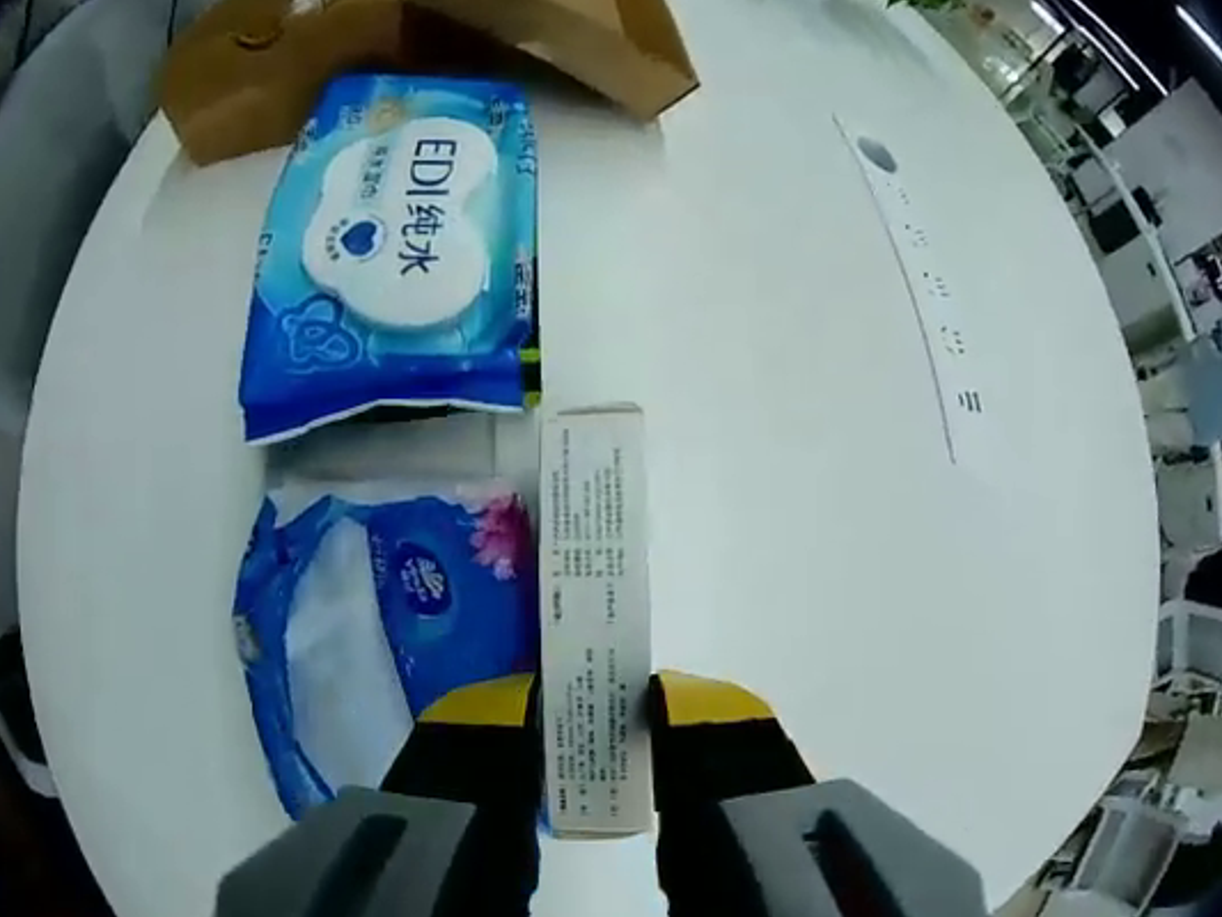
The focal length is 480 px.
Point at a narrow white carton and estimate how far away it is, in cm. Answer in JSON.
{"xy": [597, 588], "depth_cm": 12.2}
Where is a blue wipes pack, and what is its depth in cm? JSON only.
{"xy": [400, 246], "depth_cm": 15.5}
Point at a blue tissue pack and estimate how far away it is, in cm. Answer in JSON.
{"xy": [351, 633], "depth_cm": 11.0}
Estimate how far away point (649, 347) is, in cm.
20.7
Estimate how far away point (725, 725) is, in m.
0.081
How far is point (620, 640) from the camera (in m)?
0.119
